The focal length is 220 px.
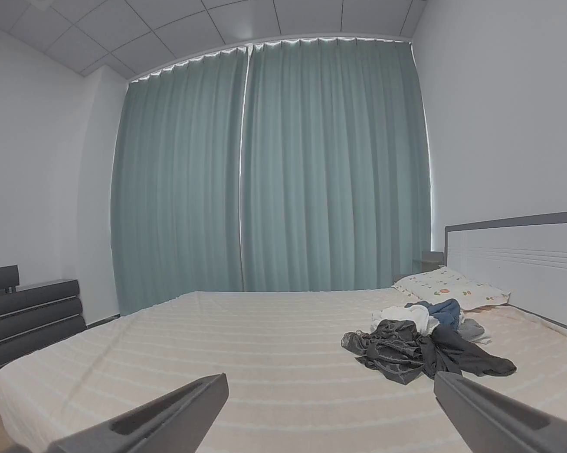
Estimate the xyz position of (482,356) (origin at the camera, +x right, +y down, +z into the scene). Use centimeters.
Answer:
(51.1, 32.6, 37.4)

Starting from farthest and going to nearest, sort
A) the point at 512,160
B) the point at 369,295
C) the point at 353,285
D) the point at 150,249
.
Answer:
the point at 150,249 → the point at 353,285 → the point at 369,295 → the point at 512,160

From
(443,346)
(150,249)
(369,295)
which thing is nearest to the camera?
(443,346)

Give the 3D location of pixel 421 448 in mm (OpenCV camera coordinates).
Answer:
(208, 355, 205)

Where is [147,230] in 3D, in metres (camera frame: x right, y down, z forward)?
(-1.447, -0.003, 2.284)

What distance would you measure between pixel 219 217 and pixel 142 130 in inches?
58.72

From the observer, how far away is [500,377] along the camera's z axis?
30.0 centimetres

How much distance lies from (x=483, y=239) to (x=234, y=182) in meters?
1.987

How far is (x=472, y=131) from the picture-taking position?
1.075m

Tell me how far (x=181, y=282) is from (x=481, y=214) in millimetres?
2552

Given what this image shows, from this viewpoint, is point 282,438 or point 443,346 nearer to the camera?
point 282,438

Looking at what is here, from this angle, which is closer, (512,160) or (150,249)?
(512,160)

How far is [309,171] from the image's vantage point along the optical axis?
1976 millimetres

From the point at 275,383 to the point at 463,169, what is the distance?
1.629 meters

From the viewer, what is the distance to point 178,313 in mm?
1128

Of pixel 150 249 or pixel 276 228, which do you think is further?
pixel 150 249

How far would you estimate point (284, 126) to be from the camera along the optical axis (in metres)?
2.053

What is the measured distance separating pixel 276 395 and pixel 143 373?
0.404 meters

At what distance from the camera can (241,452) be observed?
26.2cm

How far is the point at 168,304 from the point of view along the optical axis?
1359 millimetres

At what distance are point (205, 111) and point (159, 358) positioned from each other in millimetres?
2291

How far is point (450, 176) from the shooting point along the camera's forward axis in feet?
4.548

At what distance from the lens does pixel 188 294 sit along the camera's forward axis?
165.8 centimetres
